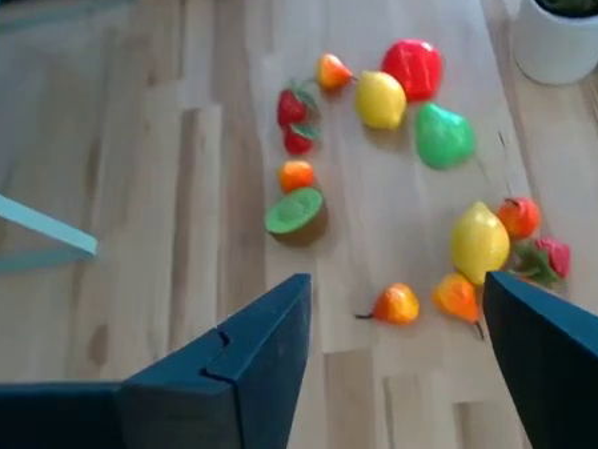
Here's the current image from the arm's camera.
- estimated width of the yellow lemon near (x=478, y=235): 0.043 m
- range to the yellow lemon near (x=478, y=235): 0.302 m
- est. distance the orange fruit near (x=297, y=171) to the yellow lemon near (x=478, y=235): 0.155 m
